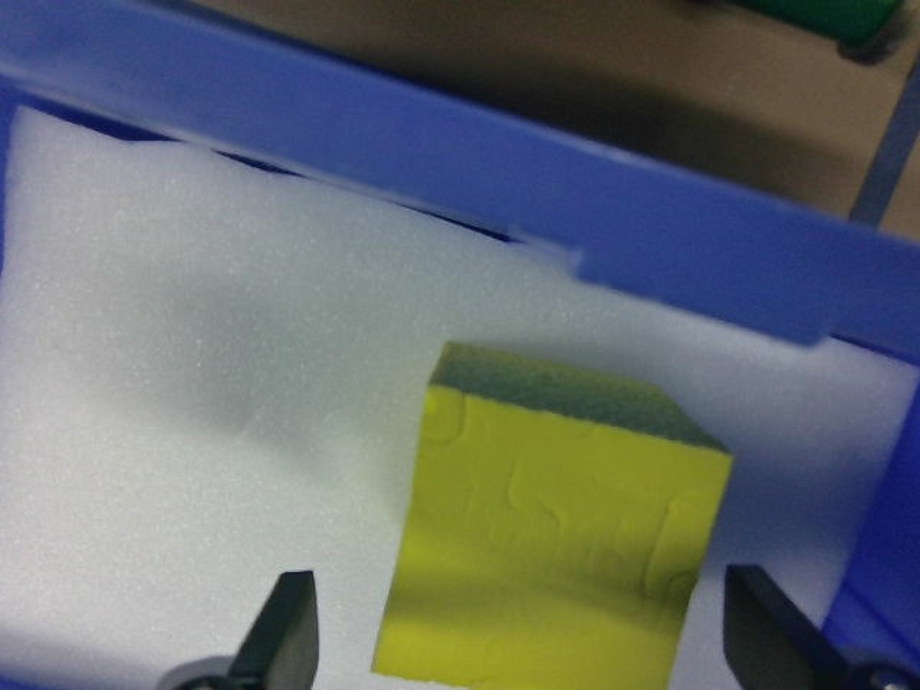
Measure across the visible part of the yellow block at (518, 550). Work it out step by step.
True span ≈ 6.0 cm
Opposite edges: (406, 528), (692, 585)
Span in the image = √((692 − 406)² + (585 − 528)²) = 292 px
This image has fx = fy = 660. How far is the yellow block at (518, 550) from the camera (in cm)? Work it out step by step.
Depth = focal length × true span ÷ span in the image = 660 × 6.0 ÷ 292 = 13.6 cm
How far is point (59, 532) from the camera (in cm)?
20.2
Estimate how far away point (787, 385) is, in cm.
18.8
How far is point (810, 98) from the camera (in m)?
0.199
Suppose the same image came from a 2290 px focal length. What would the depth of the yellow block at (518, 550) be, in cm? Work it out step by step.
Depth = focal length × true span ÷ span in the image = 2290 × 6.0 ÷ 292 = 47.1 cm
